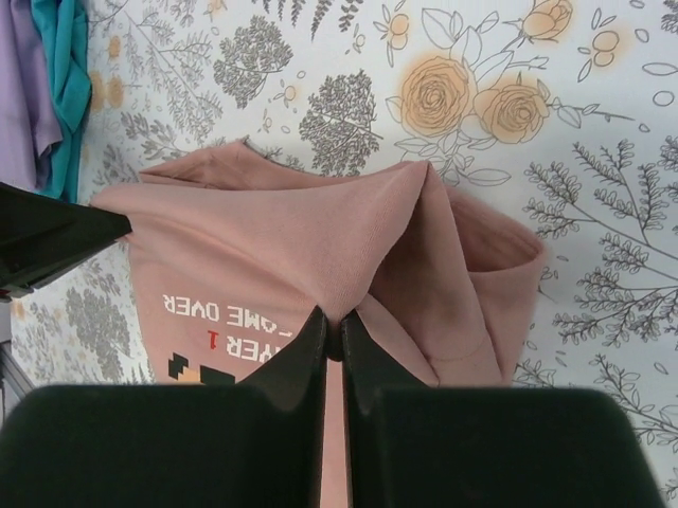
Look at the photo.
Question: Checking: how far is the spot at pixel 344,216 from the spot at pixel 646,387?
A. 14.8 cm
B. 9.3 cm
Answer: A. 14.8 cm

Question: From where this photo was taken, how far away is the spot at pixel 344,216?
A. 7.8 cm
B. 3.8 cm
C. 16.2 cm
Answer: C. 16.2 cm

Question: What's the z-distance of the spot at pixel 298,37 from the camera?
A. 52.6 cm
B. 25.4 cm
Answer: B. 25.4 cm

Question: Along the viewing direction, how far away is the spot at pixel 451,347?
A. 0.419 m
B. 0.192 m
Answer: B. 0.192 m

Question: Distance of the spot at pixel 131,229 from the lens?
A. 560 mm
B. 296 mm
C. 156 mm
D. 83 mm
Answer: B. 296 mm

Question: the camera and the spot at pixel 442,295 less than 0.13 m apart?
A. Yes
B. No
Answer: B. No

